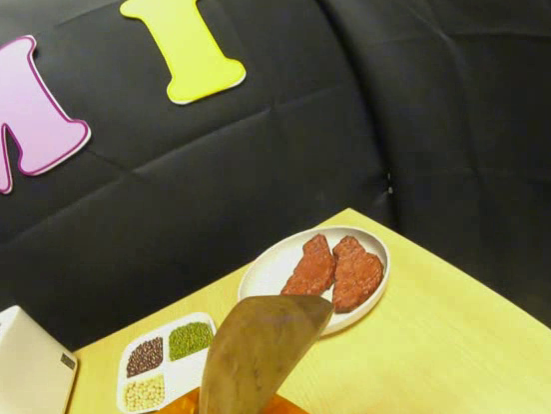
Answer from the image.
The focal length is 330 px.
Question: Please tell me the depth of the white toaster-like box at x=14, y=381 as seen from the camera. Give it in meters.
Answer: 0.253 m

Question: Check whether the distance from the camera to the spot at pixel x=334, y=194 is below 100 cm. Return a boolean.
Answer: true

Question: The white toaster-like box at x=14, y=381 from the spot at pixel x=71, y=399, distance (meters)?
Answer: 0.117 m

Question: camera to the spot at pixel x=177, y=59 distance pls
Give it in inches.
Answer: 21.3 in

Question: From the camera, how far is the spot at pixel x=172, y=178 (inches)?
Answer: 23.0 in

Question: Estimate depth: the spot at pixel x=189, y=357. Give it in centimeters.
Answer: 35.2 cm

